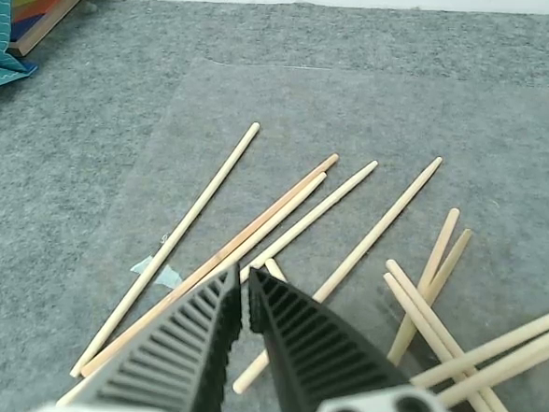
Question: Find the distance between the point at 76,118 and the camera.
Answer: 32.1 cm

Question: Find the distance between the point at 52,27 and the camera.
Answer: 40.2 cm

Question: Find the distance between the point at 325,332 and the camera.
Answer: 9.8 cm

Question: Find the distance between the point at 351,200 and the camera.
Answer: 25.8 cm

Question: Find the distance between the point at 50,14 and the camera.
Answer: 40.0 cm

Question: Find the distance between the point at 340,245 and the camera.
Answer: 23.9 cm

